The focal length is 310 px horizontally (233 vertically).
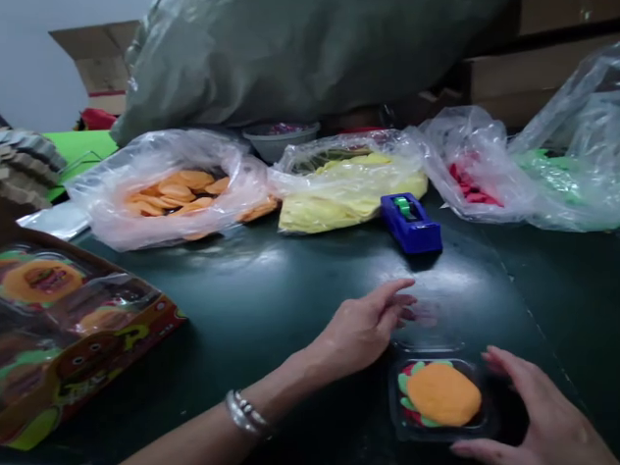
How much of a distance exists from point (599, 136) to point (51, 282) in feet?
2.531

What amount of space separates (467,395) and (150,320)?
0.355 m

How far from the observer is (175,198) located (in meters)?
0.787

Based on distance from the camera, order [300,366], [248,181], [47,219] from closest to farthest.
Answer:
[300,366], [248,181], [47,219]

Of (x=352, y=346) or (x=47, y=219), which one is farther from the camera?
(x=47, y=219)

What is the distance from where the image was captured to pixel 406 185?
611 mm

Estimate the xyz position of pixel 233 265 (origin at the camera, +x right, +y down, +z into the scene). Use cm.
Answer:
(-14.6, 8.6, 64.1)

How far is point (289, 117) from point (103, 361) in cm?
90.3

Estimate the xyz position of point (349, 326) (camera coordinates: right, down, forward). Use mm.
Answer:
(37, 111, 276)

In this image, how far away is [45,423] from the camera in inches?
12.99

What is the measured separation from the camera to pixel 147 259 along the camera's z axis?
65.6 centimetres

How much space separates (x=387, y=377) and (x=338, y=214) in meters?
0.369

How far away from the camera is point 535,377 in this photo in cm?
23.1

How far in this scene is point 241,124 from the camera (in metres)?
0.989

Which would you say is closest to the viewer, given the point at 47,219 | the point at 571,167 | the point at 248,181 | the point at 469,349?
the point at 469,349

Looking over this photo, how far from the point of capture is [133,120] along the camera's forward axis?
35.63 inches

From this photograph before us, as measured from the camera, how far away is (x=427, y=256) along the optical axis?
1.608ft

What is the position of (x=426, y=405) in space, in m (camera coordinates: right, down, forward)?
(0.098, 0.193, 0.249)

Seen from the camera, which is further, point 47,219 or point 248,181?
point 47,219

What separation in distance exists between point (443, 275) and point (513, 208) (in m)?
0.200

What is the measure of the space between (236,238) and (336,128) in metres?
0.785

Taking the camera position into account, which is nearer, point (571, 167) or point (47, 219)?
point (571, 167)

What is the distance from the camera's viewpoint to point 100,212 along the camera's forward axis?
61.0cm
